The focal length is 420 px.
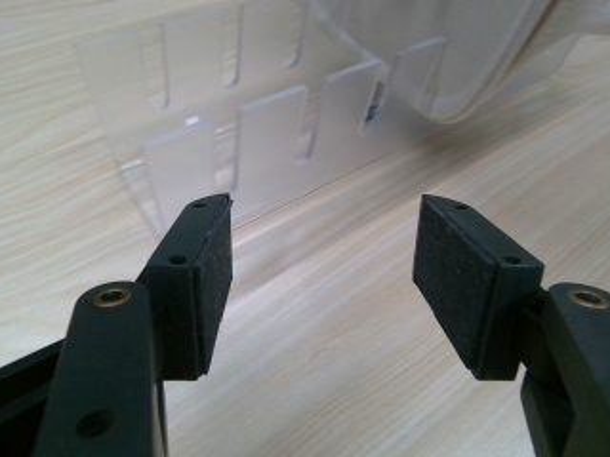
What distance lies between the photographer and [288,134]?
0.553 ft

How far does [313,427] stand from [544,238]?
152mm

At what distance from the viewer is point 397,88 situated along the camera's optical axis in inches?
7.59

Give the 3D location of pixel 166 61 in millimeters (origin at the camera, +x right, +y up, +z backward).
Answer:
(-63, 75, -185)

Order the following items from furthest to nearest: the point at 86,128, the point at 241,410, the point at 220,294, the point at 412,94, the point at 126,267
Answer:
the point at 86,128 → the point at 412,94 → the point at 126,267 → the point at 241,410 → the point at 220,294

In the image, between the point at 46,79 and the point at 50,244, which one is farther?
the point at 46,79

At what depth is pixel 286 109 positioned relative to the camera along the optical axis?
0.156 meters

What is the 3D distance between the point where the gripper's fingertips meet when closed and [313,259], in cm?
8.4

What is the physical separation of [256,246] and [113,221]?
0.230 ft

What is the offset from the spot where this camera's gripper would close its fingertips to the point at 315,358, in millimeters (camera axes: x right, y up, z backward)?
(-4, -51, -55)

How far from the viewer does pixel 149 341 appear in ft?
0.203

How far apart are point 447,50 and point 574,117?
149 mm

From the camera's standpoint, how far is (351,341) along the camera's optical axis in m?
0.173

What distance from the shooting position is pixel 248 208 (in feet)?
0.633

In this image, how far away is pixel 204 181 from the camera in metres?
0.160

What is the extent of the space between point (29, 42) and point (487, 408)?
1.125 feet

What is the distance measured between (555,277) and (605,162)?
4.08 inches

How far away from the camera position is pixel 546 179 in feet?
0.791

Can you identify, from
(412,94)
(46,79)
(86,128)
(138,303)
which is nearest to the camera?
(138,303)

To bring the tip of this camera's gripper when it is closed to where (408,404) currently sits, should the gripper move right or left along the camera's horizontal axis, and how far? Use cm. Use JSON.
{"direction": "right", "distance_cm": 3.2}

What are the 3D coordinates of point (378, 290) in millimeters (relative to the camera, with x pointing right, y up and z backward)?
(33, -28, -188)

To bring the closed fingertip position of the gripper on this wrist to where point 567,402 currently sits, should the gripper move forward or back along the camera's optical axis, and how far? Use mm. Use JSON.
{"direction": "back", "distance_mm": 44}

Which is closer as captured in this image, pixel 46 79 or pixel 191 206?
pixel 191 206

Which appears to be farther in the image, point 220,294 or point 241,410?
point 241,410

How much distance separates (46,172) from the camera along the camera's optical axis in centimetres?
21.1

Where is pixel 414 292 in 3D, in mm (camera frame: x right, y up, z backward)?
(50, -29, -190)

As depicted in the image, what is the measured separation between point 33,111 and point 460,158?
25.1 centimetres
